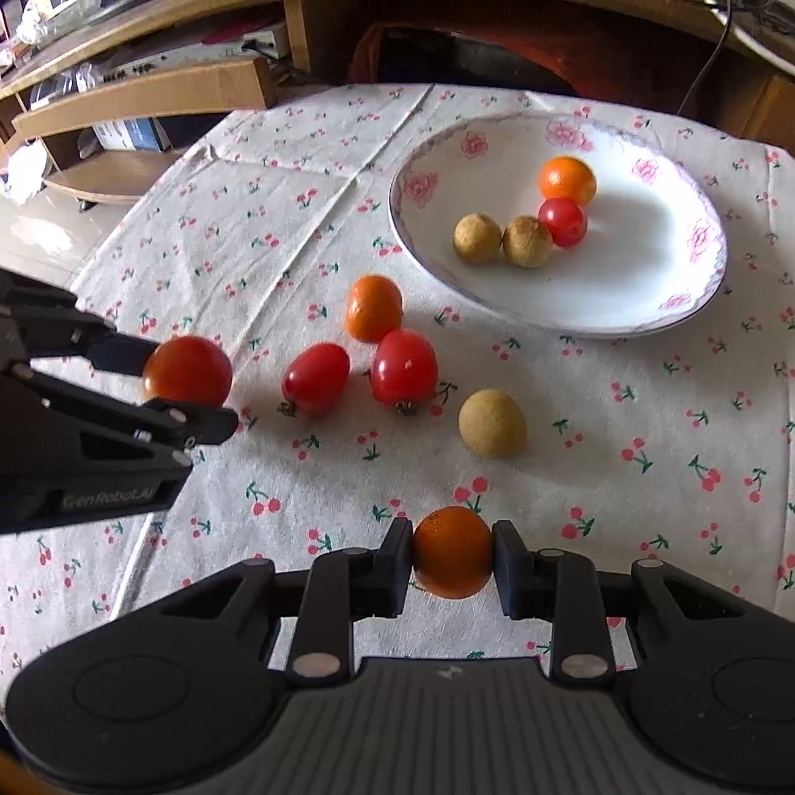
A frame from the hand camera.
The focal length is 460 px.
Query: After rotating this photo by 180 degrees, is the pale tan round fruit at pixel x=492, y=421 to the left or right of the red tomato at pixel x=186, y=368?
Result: left
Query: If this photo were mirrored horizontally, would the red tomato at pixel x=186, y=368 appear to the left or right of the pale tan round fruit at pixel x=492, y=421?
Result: right
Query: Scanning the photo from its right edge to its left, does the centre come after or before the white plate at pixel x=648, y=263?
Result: after
